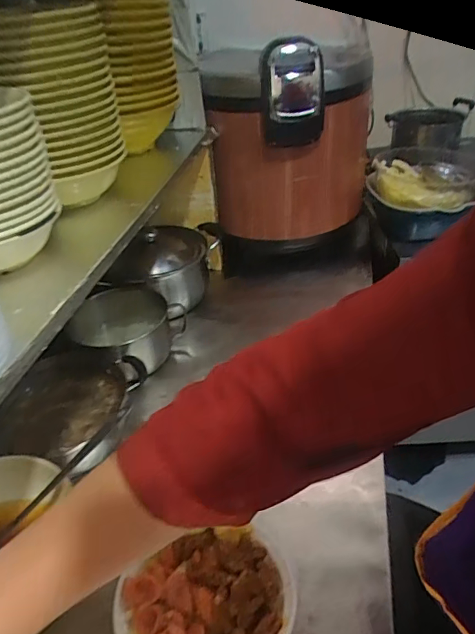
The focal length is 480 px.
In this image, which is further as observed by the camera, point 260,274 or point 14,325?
point 260,274

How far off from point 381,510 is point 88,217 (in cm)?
52.6

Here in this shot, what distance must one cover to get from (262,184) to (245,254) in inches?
5.75

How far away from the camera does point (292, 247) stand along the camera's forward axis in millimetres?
1037

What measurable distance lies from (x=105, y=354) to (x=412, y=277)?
0.526 meters

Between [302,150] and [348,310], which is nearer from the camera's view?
[348,310]

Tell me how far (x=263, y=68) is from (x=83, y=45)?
0.352 meters

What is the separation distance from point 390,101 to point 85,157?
115.3 centimetres

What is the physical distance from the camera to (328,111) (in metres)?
0.850

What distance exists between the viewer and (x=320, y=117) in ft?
2.787

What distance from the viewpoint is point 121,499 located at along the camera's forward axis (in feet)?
0.983

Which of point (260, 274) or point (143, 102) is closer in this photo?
point (143, 102)

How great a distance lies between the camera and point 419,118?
1156 millimetres

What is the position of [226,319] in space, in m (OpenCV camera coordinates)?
(-0.020, 0.005, 0.913)

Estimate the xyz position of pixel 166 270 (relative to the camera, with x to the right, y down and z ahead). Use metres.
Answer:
(-0.125, -0.082, 0.849)

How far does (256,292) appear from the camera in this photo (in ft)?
3.138

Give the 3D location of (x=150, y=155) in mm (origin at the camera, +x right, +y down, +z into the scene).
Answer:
(-150, -279, 835)

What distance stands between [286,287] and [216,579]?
0.594 meters

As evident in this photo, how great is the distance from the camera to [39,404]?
693mm

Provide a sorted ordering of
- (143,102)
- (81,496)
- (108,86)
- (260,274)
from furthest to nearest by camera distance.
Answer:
(260,274)
(143,102)
(108,86)
(81,496)

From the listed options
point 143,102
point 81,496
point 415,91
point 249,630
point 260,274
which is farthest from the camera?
point 415,91

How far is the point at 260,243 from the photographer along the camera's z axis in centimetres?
100.4

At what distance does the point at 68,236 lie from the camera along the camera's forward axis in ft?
2.115
